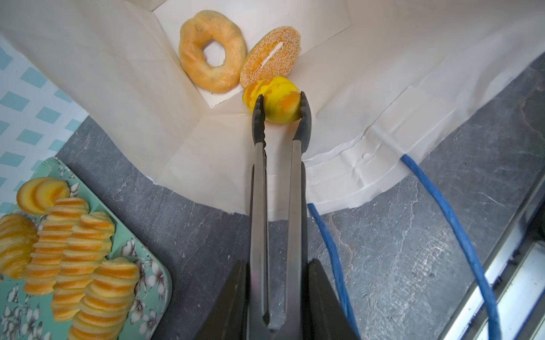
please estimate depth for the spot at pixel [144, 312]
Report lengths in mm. 276
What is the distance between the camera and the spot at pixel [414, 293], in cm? 20.2
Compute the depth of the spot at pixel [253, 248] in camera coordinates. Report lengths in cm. 8.5
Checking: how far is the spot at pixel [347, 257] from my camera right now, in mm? 228
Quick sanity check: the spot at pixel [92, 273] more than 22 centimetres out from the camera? Yes
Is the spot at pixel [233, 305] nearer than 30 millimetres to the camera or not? No
